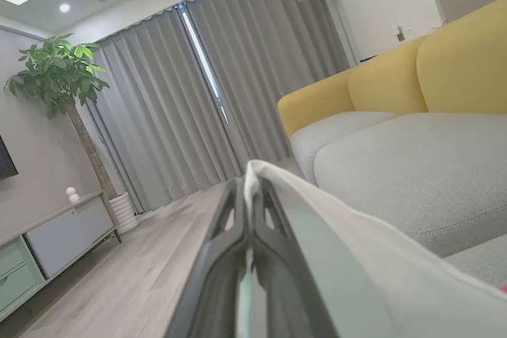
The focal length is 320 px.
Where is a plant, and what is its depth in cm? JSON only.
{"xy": [57, 80], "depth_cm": 280.0}
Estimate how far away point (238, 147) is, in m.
3.69
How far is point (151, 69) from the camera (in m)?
3.62
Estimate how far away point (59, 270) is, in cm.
203.0
